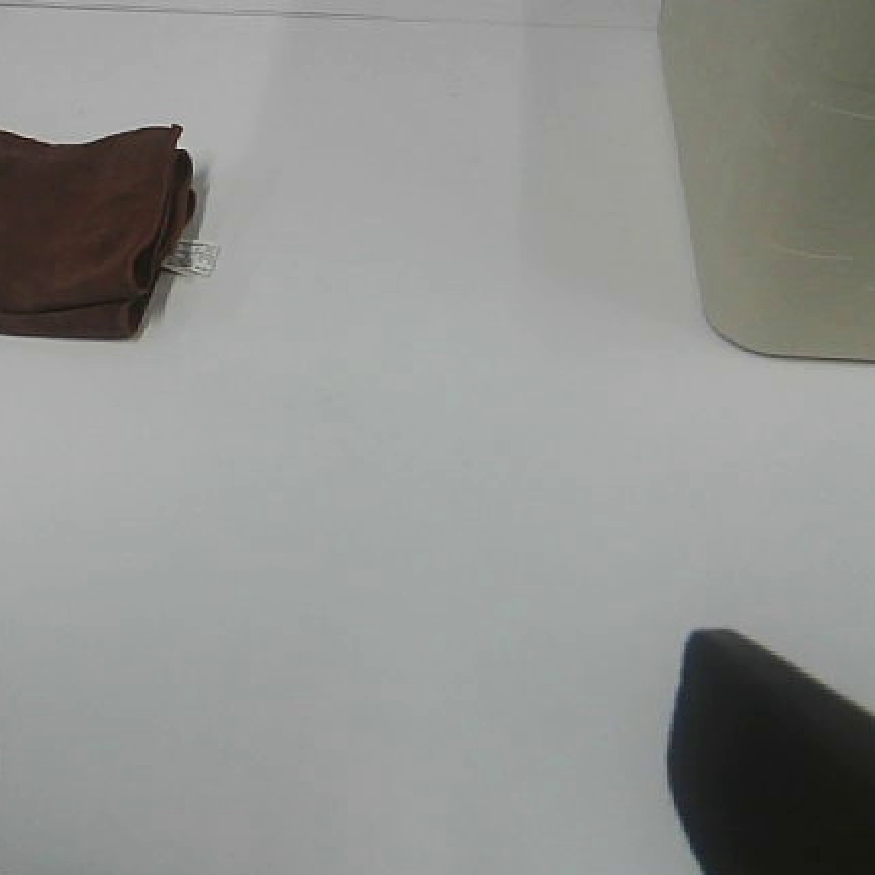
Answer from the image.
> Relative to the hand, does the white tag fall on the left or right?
left
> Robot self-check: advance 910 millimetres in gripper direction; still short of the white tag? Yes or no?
no
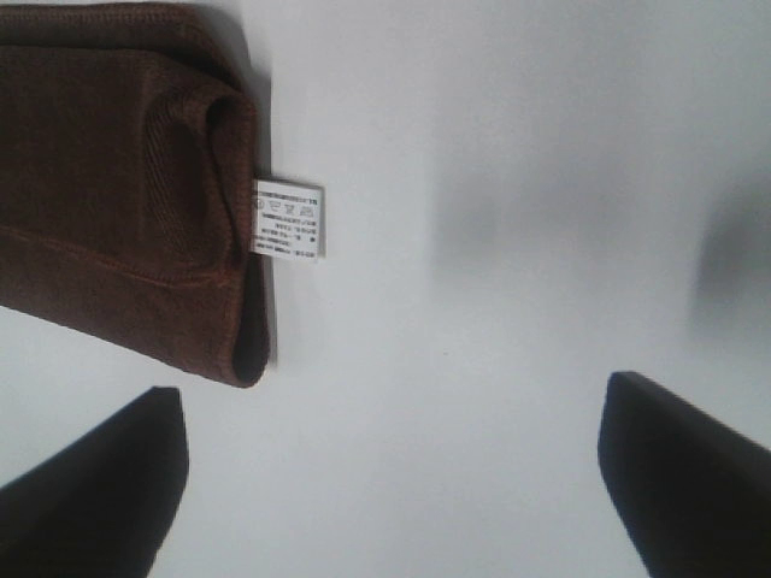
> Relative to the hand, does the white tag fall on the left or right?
left
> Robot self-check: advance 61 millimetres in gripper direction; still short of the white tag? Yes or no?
yes
